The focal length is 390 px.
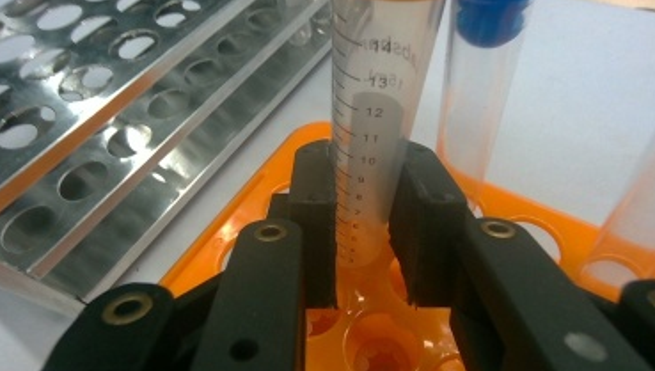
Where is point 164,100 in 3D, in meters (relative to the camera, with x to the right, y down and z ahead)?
(-0.070, -0.037, 0.165)

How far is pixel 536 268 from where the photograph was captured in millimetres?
62

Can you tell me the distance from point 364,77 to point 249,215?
0.08 metres

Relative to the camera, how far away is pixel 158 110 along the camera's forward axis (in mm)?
163

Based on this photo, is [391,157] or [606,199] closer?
[391,157]

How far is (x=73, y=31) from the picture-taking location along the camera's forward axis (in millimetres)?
153

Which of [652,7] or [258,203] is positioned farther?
[652,7]

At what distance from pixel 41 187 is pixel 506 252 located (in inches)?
6.29

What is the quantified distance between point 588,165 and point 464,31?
147 mm

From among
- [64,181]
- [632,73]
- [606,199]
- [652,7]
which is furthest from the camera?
[652,7]

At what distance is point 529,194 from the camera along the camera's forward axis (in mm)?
174

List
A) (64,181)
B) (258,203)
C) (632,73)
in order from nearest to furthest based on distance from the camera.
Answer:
(258,203) < (64,181) < (632,73)

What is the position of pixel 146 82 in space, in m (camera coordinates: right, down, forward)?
(-0.065, -0.037, 0.138)

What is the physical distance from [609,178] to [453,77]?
0.14 m

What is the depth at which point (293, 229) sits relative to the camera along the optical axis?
7.4cm

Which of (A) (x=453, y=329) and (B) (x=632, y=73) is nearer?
(A) (x=453, y=329)

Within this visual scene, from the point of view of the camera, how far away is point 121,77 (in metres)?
0.14

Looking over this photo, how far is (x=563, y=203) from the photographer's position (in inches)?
6.68

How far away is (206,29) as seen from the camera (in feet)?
0.50

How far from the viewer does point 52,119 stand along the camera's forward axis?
125 mm

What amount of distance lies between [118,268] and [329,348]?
11.4 centimetres

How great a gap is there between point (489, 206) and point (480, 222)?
47 millimetres

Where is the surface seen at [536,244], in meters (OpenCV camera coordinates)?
(0.037, 0.010, 0.068)
